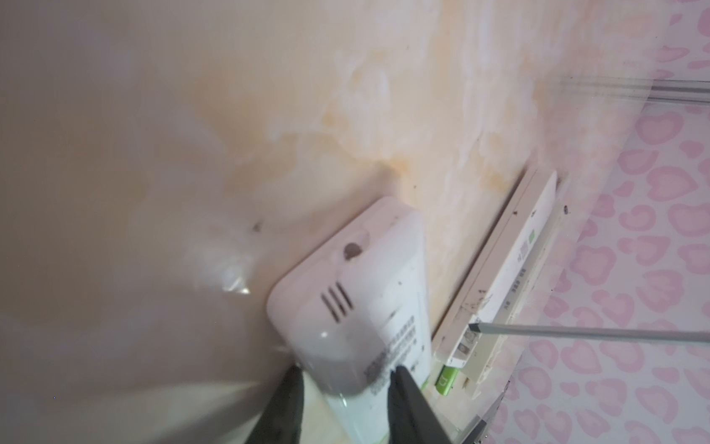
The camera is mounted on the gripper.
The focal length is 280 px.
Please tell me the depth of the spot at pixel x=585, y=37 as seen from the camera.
188 mm or so.
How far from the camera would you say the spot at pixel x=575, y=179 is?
Approximately 352 mm.
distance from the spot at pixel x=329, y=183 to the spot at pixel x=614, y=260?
Close to 859 mm.
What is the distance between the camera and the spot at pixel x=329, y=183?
I'd estimate 76 mm.
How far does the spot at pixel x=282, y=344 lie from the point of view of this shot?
Somewhere near 85 mm.
